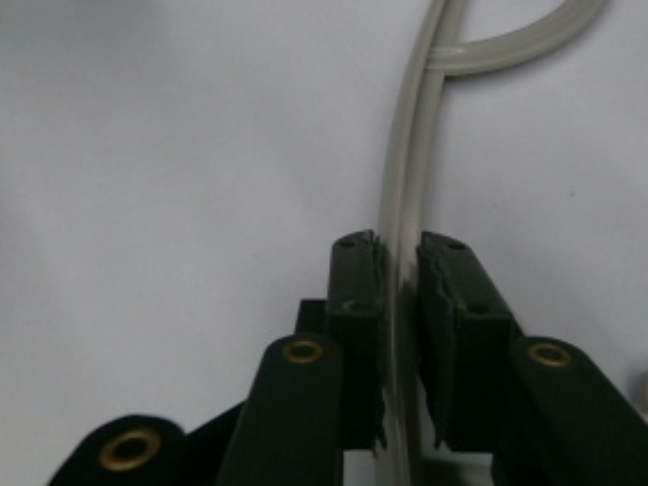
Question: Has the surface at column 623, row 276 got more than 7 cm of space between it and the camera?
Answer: yep

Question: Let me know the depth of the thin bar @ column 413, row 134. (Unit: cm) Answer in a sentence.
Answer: The camera is separated from the thin bar @ column 413, row 134 by 13 cm.

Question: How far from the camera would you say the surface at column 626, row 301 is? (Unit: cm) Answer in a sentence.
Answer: Relative to the camera, the surface at column 626, row 301 sits at a depth of 11 cm.

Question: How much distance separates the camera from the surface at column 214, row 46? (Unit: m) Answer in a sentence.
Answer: From the viewpoint of this photo, the surface at column 214, row 46 is 0.15 m away.

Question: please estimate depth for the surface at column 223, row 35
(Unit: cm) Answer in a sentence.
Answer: The surface at column 223, row 35 lies at roughly 15 cm from the camera.

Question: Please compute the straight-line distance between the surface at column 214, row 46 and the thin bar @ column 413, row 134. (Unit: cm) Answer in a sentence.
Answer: The segment joining the surface at column 214, row 46 and the thin bar @ column 413, row 134 has a length of 7 cm.

